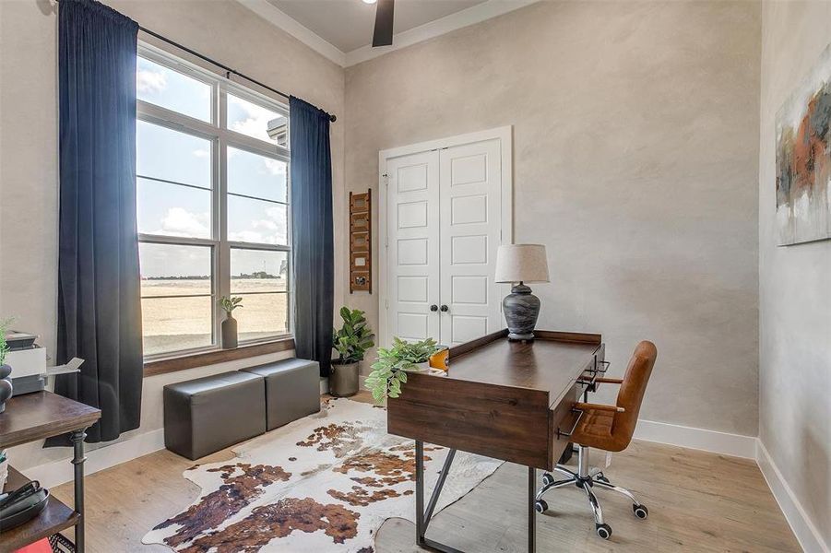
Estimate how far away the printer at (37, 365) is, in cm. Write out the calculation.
Endpoints: (5, 361), (83, 361)
Actual size ≈ 35.1 cm
Apparent size = 83 - 5 = 78 px
Focal length ≈ 420 px
Depth = focal length × actual size / apparent size = 420 × 35.1 / 78 = 189.0 cm
